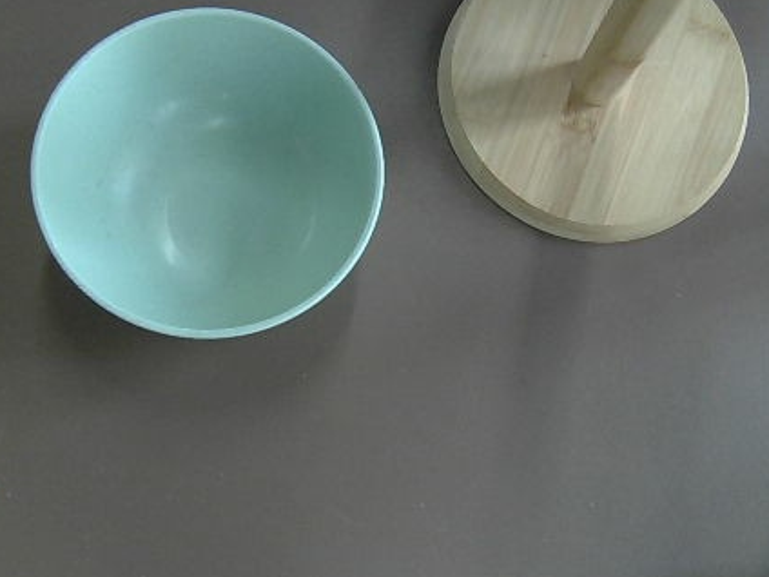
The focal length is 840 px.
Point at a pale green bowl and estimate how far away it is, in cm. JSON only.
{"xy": [207, 153], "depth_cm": 37.4}
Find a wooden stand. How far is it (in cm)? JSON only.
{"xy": [590, 80], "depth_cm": 37.7}
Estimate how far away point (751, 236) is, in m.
0.40
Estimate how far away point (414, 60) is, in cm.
40.3
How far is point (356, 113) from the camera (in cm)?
33.8
